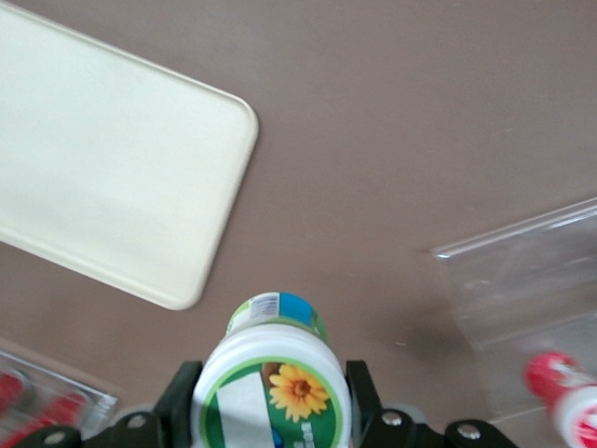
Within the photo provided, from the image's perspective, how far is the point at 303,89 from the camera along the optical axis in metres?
0.47

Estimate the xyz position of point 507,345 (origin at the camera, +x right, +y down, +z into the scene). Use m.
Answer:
(0.255, 0.149, 0.499)

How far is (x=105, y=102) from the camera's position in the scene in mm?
488

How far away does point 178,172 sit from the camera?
49.4 cm

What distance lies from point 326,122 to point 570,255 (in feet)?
1.06

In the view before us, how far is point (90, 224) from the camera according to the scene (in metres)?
0.51

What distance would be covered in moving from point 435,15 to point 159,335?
0.50 m

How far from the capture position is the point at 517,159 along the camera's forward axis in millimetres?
465

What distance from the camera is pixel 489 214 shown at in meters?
0.48

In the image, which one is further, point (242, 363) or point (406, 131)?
point (406, 131)

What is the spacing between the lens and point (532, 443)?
514 mm

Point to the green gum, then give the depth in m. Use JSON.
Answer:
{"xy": [272, 407], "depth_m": 0.133}

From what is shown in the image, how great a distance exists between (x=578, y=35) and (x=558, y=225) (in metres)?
0.20

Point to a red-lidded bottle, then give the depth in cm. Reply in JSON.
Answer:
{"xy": [583, 405], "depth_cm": 32.6}

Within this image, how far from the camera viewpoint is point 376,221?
1.602ft

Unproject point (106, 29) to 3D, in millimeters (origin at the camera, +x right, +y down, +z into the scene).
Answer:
(-219, -222, 477)

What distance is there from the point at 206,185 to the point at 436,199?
0.27 metres

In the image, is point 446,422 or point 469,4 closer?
point 469,4
